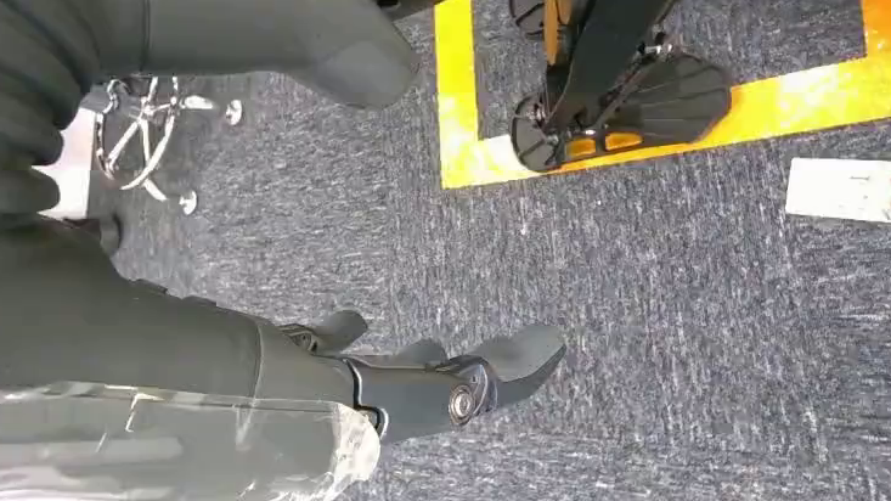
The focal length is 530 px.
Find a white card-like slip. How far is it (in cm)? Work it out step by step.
Location: (846, 189)
Edge pixels: (845, 219), (849, 159)
Size in the image = sqrt((849 - 845)^2 + (219 - 159)^2) = 60 px
Actual size: about 5.7 cm
Depth = focal length * actual size / size in the image = 530 * 5.7 / 60 = 50.4 cm
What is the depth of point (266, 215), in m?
0.945
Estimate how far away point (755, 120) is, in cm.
54.2
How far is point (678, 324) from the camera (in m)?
0.567
